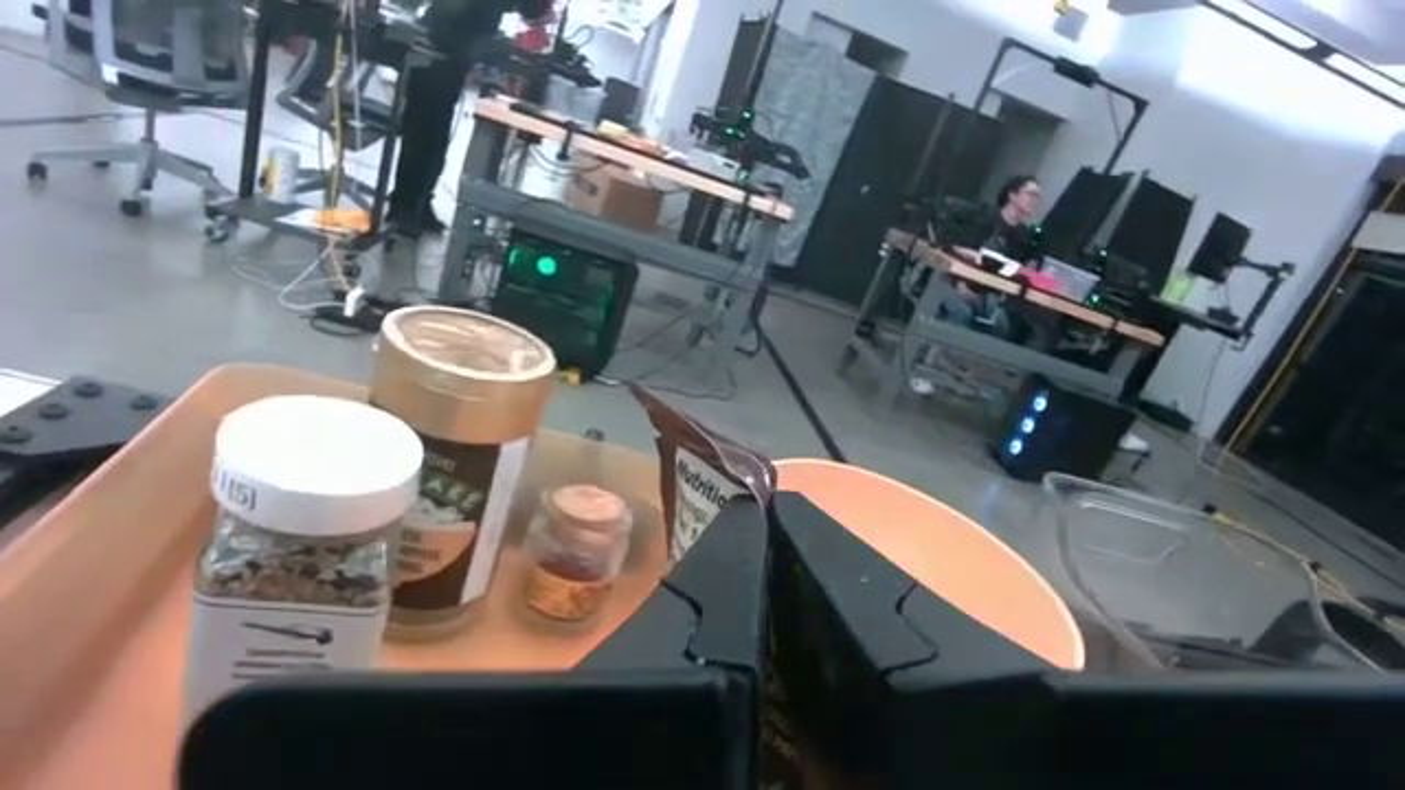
Guess the length of the small jar at 578,536. 5.4 cm
Check whether the small jar at 578,536 measures more than 2 cm from side to side. Write 1 for yes and 0 for no. 1
Work out which of the label at 260,639 and the small jar at 578,536 is closer to the camera. the label
